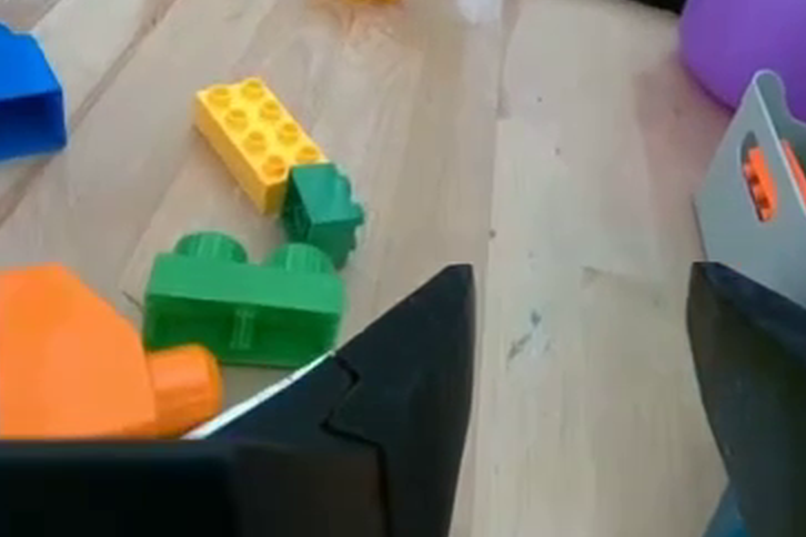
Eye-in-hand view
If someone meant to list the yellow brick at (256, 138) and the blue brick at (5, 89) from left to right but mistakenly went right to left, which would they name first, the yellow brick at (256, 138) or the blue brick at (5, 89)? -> The yellow brick
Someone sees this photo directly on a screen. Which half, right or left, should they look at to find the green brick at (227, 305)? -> Left
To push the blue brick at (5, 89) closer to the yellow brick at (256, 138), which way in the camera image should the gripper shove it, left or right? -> Right
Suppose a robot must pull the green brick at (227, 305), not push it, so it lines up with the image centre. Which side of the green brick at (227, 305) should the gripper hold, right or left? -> Right
